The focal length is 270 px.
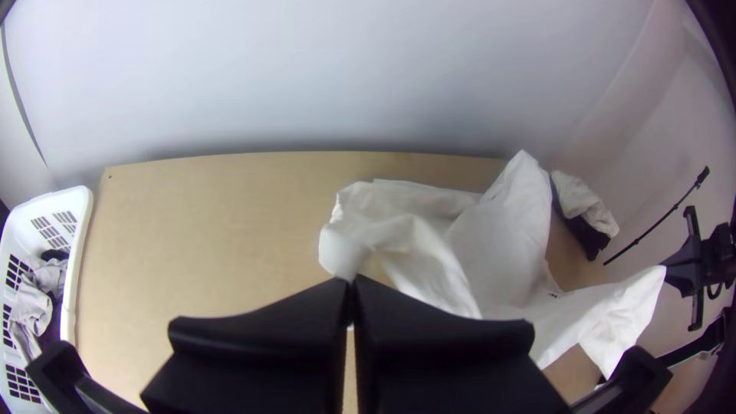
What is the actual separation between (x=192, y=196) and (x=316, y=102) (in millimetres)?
298

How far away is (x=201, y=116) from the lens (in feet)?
1.462

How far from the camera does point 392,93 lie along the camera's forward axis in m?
0.515

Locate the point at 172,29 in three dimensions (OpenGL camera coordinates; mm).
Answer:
(-294, 304, -285)

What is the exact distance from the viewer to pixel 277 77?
0.429 m

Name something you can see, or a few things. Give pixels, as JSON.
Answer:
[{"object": "shirt", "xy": [499, 254]}, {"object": "white basket", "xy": [75, 254]}]

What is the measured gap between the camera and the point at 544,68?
1.618 feet

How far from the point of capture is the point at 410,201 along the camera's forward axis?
413 millimetres

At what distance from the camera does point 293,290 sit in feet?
1.038

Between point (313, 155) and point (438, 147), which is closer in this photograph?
point (313, 155)

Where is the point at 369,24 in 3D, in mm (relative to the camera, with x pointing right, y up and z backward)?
(36, 328, -375)

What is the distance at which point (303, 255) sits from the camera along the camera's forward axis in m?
0.347

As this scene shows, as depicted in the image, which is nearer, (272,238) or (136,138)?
(272,238)

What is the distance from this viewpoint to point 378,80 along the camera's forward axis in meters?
0.481

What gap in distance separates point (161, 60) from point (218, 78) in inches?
4.86

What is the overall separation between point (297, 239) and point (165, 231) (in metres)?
0.198

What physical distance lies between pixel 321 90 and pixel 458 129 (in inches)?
15.23

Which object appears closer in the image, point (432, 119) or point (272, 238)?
point (272, 238)
